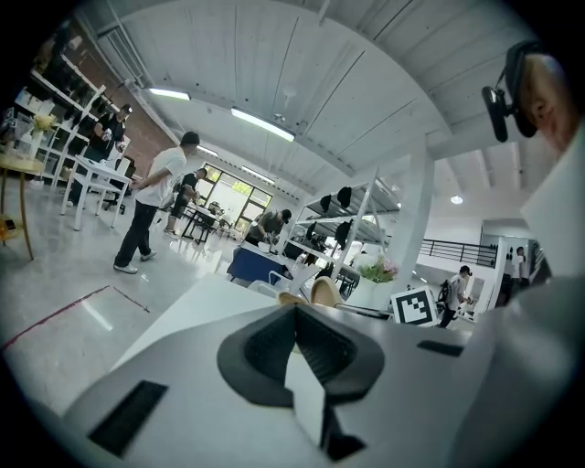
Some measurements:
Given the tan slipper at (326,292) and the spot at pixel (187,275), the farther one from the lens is the spot at pixel (187,275).
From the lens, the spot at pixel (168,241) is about 6.9 feet away.
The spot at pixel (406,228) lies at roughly 3.5 feet from the camera.
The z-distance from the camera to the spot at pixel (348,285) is 11.7 feet.
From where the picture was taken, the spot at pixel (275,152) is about 10.4 feet away.
